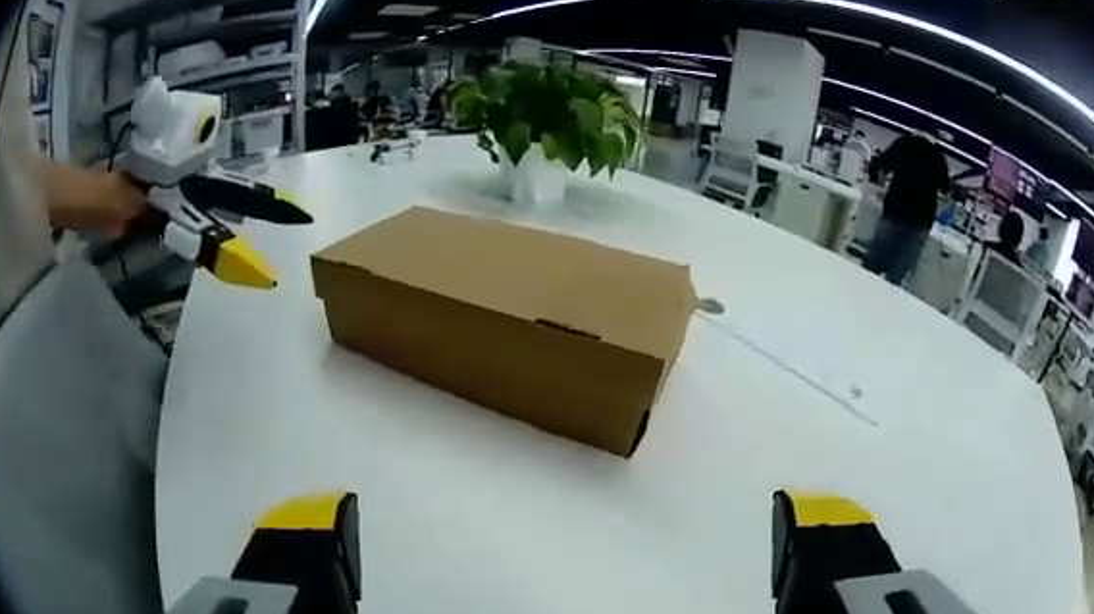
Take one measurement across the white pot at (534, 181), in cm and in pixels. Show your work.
Physical span ≈ 13.8 cm
Edge pixels: (499, 175), (567, 175)
Apparent span = 567 − 499 = 68 px
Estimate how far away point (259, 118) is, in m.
1.573
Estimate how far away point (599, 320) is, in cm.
25.1
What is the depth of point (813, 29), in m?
3.368
